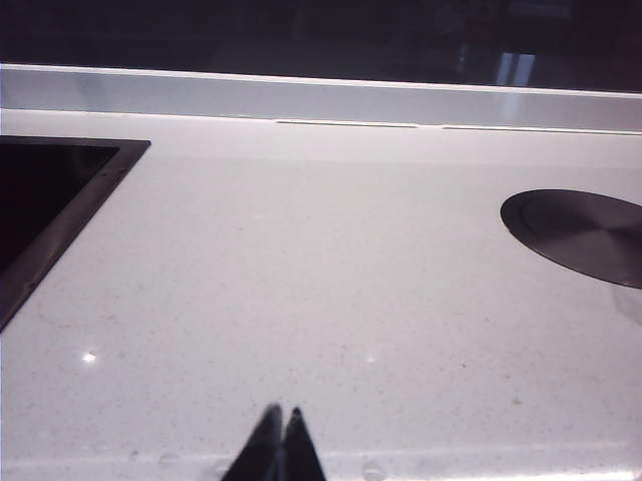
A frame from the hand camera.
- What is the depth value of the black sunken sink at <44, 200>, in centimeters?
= 37.5
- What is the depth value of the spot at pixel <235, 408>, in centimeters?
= 21.0
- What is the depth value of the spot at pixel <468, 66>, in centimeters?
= 63.8
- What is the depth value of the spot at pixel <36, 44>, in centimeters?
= 58.1
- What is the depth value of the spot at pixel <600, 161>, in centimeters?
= 54.0
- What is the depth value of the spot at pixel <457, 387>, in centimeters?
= 22.8
